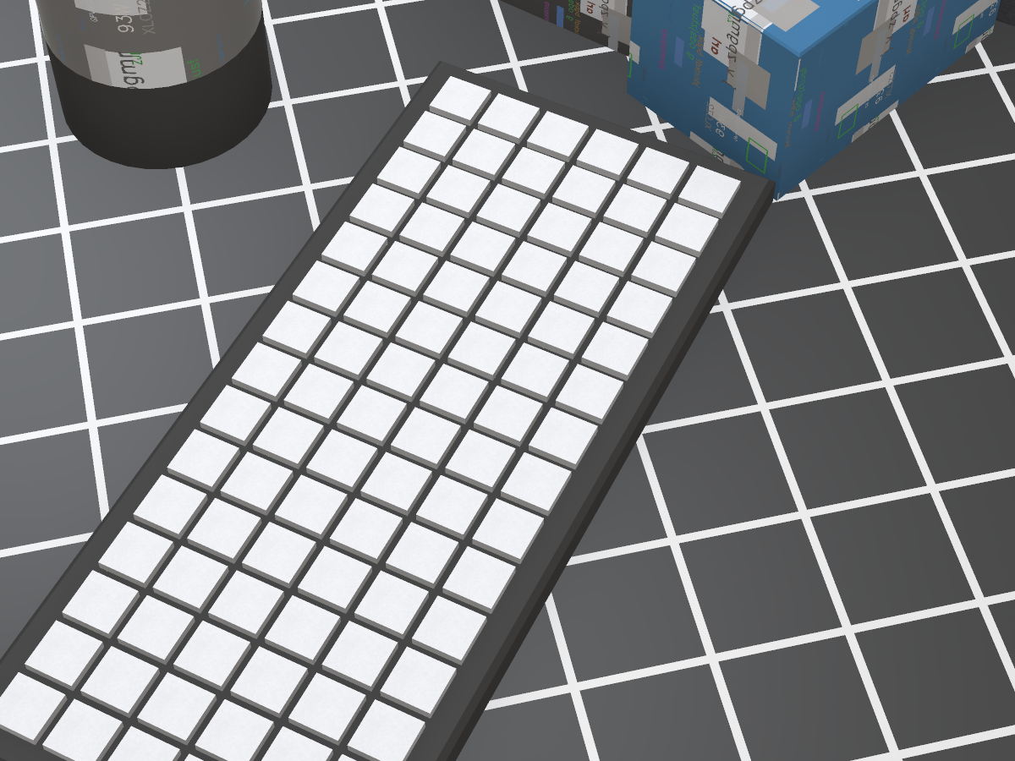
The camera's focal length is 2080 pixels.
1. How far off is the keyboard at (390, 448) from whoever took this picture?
64.2 centimetres
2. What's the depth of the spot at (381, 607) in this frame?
60.5 centimetres
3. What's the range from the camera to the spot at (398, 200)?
69.9 centimetres
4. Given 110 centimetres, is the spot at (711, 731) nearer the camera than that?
yes
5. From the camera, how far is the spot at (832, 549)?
63.7 centimetres
